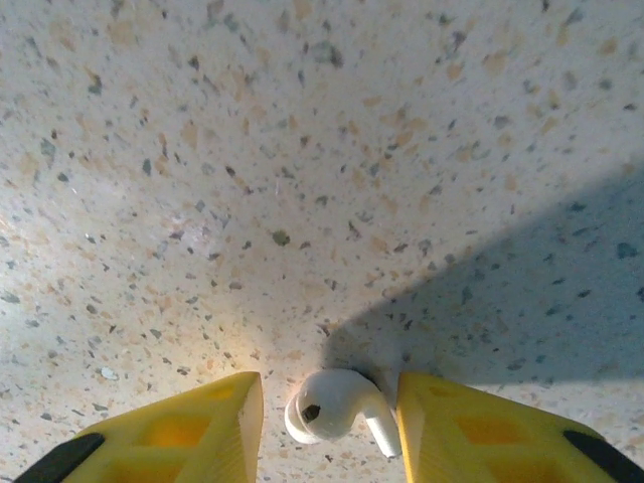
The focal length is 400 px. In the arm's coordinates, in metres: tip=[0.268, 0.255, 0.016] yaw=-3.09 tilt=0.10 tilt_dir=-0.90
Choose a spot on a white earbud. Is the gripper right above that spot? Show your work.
White earbud: at (320, 413)
Going straight down, the gripper lands at: (329, 391)
Offset right in the image ≈ -0.001 m
Offset up in the image ≈ -0.001 m
Image right, in the arm's axes = (cos(yaw), sin(yaw)) = (cos(-3.09), sin(-3.09)) = (-0.999, -0.052)
Image up, in the arm's axes = (-sin(yaw), cos(yaw)) = (0.052, -0.999)
Move = offset right × image right + offset up × image up = -0.001 × (-0.999, -0.052) + (-0.001) × (0.052, -0.999) = (0.001, 0.001) m
Target = tip + move = (0.268, 0.255) + (0.001, 0.001) = (0.269, 0.256) m
Length of the move = √(0.001² + 0.001²) = 0.001 m
Lined up (within 0.02 m)? 0.001 < 0.02, so yes
